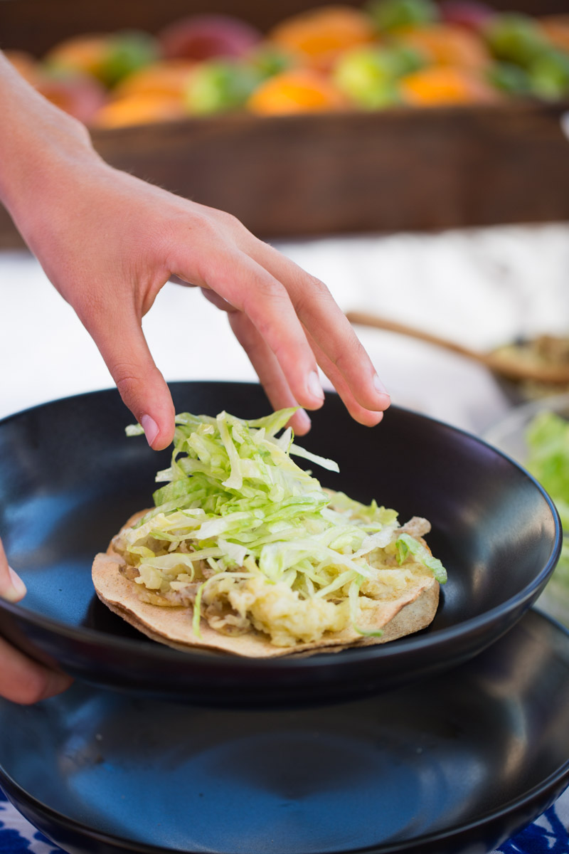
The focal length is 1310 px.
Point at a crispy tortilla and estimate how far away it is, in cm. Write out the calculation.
Pixel: (256, 641)
Endpoints: (97, 595), (424, 626)
Size in pixels = sqrt((424 - 97)^2 + (626 - 595)^2) = 328 px
Real size ≈ 12.8 cm
Depth = focal length * real size / size in pixels = 1310 * 12.8 / 328 = 51.1 cm
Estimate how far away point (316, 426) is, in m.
0.63
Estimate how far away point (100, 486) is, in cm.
60.0
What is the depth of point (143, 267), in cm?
54.9
